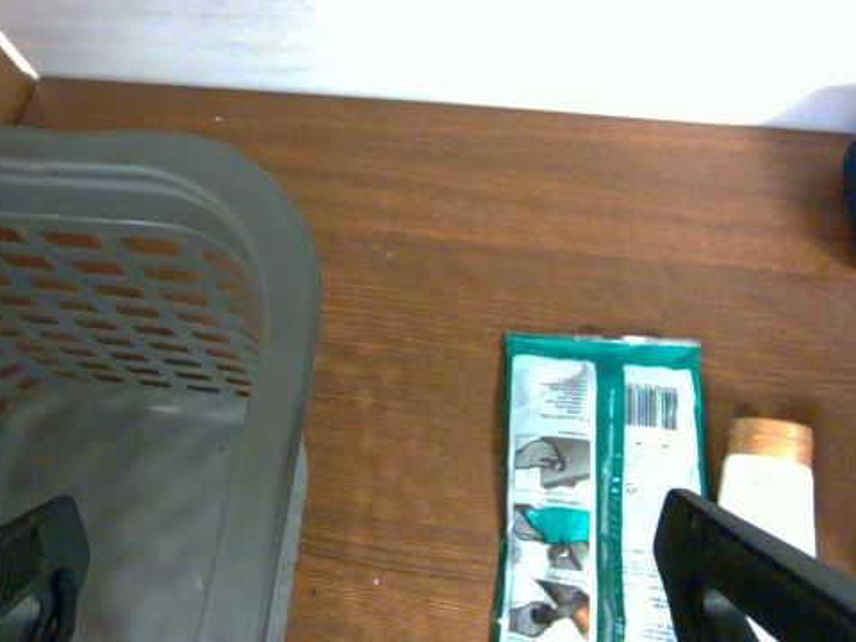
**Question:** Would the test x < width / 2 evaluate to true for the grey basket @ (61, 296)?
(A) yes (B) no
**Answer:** (A)

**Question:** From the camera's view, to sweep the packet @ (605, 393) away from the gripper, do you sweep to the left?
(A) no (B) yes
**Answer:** (A)

